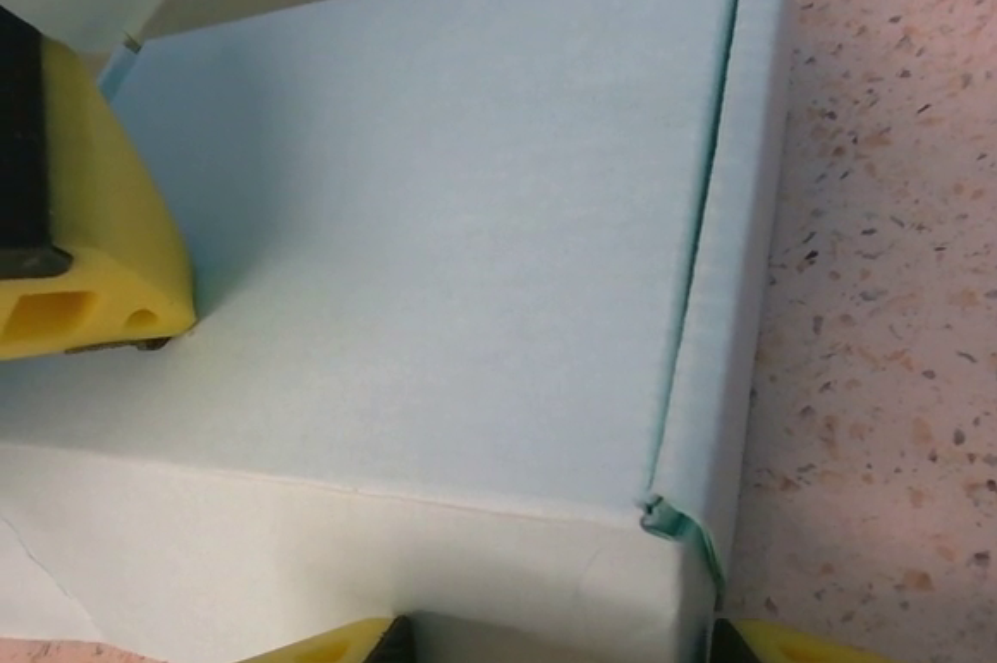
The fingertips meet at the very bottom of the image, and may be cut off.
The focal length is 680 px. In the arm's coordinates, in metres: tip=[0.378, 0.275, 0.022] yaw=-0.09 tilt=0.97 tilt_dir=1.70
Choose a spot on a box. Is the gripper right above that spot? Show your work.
Box: pixel (432, 244)
Where the gripper would land: (562, 655)
Error right in the image ≈ -0.010 m
Error up in the image ≈ 0.053 m
Image right, in the arm's axes = (cos(yaw), sin(yaw)) = (cos(-0.09), sin(-0.09)) = (0.996, -0.090)
Image up, in the arm's axes = (-sin(yaw), cos(yaw)) = (0.090, 0.996)
Move = error right × image right + error up × image up = -0.010 × (0.996, -0.090) + 0.053 × (0.090, 0.996) = (-0.005, 0.054) m
Goal = tip + move = (0.378, 0.275) + (-0.005, 0.054) = (0.373, 0.329) m
Length of the move = √((-0.005)² + 0.054²) = 0.054 m
Lined up (within 0.02 m)? 0.054 ≥ 0.02, so no
